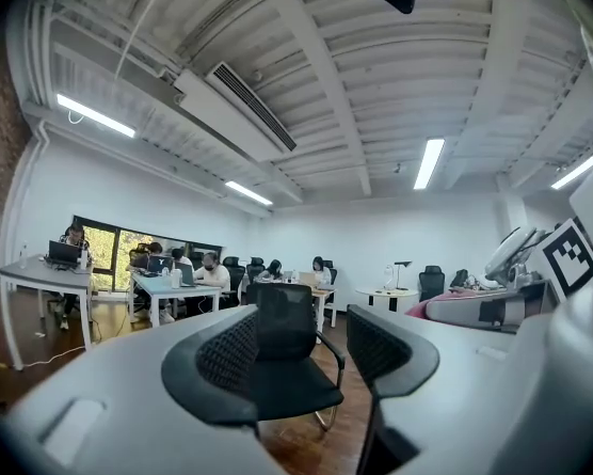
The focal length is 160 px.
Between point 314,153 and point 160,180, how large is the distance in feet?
10.139

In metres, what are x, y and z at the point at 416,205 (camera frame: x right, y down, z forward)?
(2.432, -0.635, 2.757)

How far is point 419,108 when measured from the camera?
1260 millimetres

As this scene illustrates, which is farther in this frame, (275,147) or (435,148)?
(275,147)

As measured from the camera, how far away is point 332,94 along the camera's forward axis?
1.153 metres

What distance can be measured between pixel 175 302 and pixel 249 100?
2.948 meters

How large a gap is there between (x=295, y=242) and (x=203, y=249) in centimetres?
235.5

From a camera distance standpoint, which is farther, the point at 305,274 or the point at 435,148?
the point at 305,274

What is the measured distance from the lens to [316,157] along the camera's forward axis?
262.0 cm

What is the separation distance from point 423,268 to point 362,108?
290.5cm

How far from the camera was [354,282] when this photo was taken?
10.383 feet

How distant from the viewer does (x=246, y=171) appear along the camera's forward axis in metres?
3.228

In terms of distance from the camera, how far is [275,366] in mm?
863

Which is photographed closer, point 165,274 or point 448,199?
point 165,274

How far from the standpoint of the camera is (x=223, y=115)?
4.627ft

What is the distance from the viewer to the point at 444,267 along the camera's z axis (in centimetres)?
235.8

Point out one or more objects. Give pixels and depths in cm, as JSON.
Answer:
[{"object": "chair", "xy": [285, 355], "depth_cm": 94.5}]

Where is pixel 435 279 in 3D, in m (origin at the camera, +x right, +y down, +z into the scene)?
(2.474, 0.773, 2.284)
